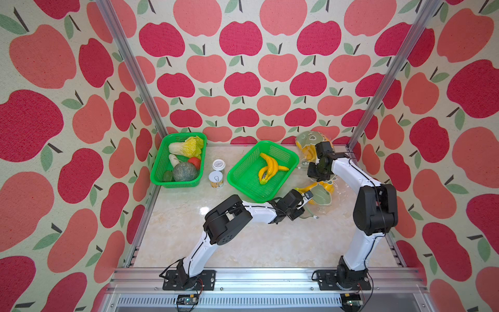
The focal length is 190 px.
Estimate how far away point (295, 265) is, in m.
0.794
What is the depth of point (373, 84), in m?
0.959
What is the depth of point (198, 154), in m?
1.174
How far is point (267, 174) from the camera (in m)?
1.025
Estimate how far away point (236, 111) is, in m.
1.084
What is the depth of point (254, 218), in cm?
60.9
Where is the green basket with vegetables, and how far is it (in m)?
(179, 160), 1.116 m
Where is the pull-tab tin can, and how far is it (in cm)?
(216, 177), 100.8 cm
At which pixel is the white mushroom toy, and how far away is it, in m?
(174, 161), 1.100 m
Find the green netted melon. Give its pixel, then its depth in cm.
(184, 171), 96.0 cm
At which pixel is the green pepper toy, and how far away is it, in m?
(168, 176), 1.015 m
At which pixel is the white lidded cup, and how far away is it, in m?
(218, 165), 1.048 m
